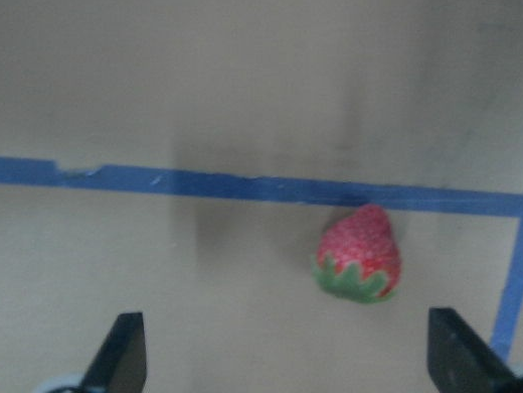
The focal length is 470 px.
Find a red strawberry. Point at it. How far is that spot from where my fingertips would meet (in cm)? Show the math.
Where the fingertips would meet: at (283, 321), depth ≈ 16.0 cm
Red strawberry: at (357, 264), depth ≈ 15.8 cm
Ahead = object depth − fingertip depth = 15.8 − 16.0 = -0.2 cm
Right of the fingertips ≈ 2.5 cm
Down from the fingertips ≈ -2.0 cm
Total distance = √(ahead² + right² + down²) = √((-0.2)² + 2.5² + (-2.0)²) = 3.2 cm
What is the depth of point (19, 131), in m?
0.168
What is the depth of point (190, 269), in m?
0.182
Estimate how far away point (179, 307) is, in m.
0.184
